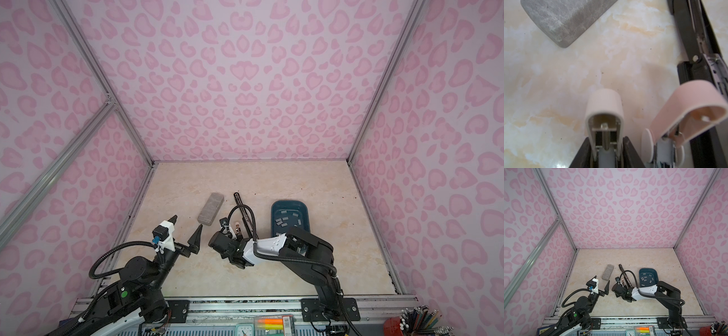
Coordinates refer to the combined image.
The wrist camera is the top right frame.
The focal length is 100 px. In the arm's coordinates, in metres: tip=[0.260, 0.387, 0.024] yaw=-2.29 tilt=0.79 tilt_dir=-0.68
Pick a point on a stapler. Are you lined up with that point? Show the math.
Stapler: at (695, 31)
Going straight down, the gripper lands at: (605, 139)
Offset right in the image ≈ 0.103 m
Offset up in the image ≈ 0.104 m
Image right, in the arm's axes = (cos(yaw), sin(yaw)) = (cos(-2.29), sin(-2.29)) = (-0.659, -0.752)
Image up, in the arm's axes = (-sin(yaw), cos(yaw)) = (0.752, -0.659)
Move = offset right · image right + offset up · image up = 0.103 · (-0.659, -0.752) + 0.104 · (0.752, -0.659) = (0.010, -0.146) m
Goal = tip + move = (0.260, 0.387) + (0.010, -0.146) = (0.270, 0.241) m
Distance to move = √(0.010² + (-0.146)²) = 0.146 m
Lined up (within 0.02 m)? 0.146 ≥ 0.02, so no
